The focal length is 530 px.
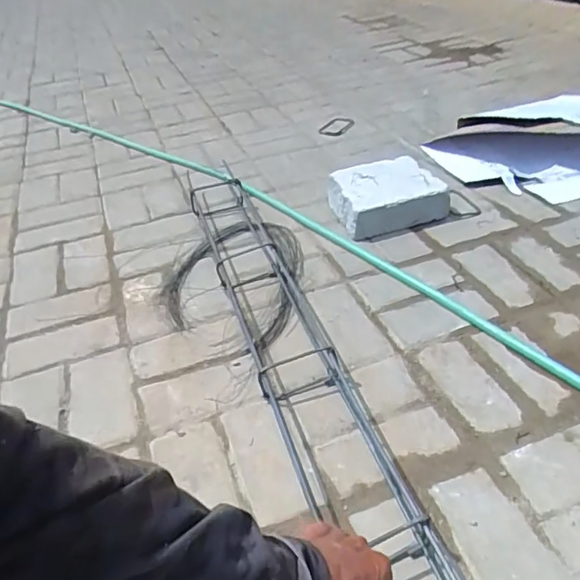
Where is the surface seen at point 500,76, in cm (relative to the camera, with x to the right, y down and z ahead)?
(73.7, -74.8, 184.6)

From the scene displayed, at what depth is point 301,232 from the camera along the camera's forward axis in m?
1.195

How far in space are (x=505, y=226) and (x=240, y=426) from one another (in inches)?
27.82

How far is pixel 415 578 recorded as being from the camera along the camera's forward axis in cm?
59.2

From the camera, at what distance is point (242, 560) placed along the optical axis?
1.253ft

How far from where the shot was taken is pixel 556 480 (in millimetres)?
666

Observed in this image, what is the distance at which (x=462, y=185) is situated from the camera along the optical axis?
1295 mm

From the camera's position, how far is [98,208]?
137.2 cm

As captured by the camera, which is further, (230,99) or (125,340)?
(230,99)

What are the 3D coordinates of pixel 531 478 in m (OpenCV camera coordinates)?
(0.309, 0.241, 0.674)

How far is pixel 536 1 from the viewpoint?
2200 mm

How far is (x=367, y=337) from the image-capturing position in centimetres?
90.2

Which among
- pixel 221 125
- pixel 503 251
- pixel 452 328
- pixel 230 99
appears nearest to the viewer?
pixel 452 328

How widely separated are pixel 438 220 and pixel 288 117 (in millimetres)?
832

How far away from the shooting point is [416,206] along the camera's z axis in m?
1.123

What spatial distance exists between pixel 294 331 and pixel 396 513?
0.367 meters

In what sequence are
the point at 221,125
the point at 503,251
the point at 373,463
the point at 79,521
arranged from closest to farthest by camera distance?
1. the point at 79,521
2. the point at 373,463
3. the point at 503,251
4. the point at 221,125

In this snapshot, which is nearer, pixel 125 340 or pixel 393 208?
pixel 125 340

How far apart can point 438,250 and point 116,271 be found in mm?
683

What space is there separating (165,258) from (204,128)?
2.575ft

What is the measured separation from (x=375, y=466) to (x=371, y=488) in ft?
0.106

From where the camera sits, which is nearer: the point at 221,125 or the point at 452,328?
the point at 452,328

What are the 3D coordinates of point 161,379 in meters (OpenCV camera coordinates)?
(-0.213, 0.149, 0.876)
